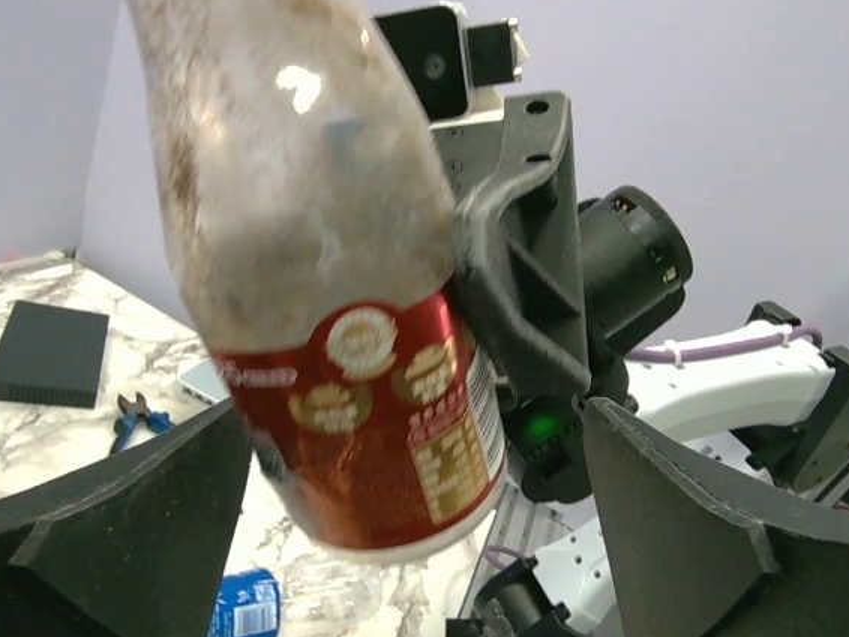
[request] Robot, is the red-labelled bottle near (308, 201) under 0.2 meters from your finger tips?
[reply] yes
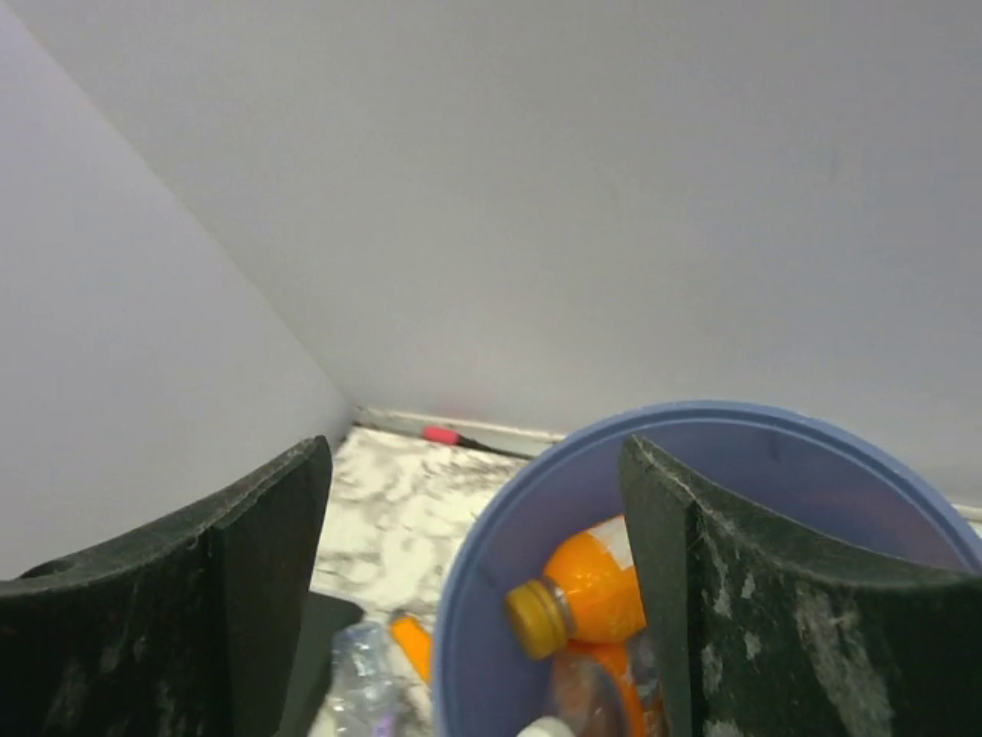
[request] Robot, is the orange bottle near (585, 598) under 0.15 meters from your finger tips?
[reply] no
